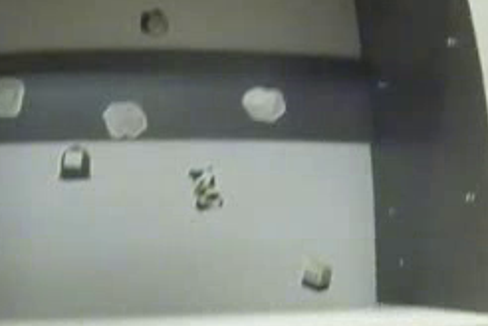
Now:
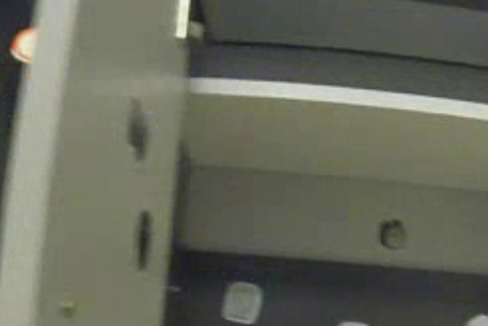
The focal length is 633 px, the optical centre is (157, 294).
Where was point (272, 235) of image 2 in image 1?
[33, 34]
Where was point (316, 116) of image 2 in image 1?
out of view
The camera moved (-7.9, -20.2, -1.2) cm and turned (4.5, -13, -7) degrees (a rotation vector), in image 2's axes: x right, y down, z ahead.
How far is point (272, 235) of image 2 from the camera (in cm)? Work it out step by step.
In image 1: (33, 34)
Lens distortion: too large to triangulate
Estimated depth ~ 67.6 cm
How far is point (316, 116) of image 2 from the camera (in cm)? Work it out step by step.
In image 1: out of view, so can't triangulate
Estimated depth ~ 49.1 cm
